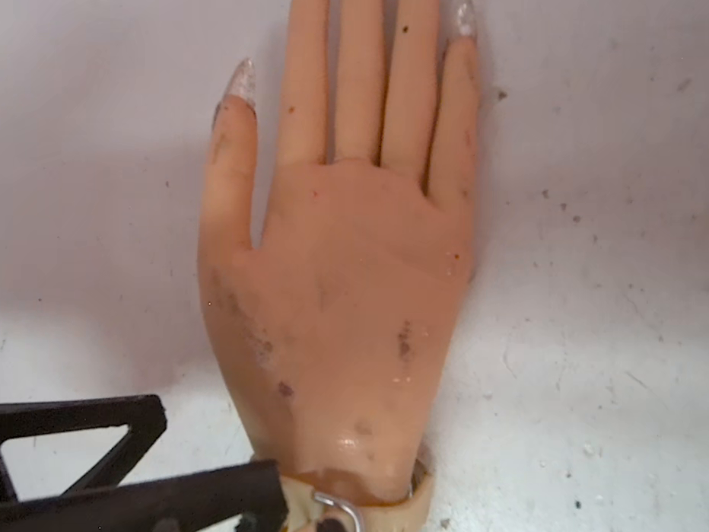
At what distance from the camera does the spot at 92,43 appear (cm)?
23.7 centimetres
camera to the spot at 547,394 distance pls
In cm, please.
17.8 centimetres
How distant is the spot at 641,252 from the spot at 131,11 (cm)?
22.8 centimetres
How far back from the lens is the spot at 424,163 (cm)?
17.1 centimetres
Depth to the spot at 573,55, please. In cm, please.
17.4 centimetres
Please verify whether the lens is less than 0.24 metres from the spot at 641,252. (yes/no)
yes
